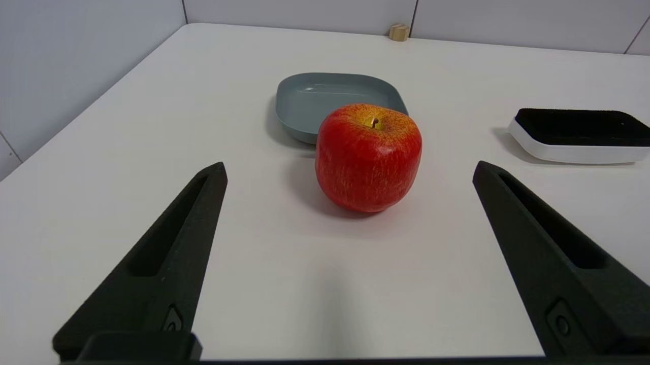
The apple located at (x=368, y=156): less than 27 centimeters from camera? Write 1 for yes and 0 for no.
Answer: 1
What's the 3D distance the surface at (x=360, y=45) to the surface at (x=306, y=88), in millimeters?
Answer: ~219 millimeters.
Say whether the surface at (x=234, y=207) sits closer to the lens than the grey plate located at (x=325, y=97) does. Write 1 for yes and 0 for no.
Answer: 1
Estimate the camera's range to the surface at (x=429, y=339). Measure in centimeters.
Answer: ~18.6 centimeters.
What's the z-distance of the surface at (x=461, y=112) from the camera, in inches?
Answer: ~15.5 inches.
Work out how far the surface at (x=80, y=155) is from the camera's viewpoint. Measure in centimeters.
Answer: ~29.1 centimeters.
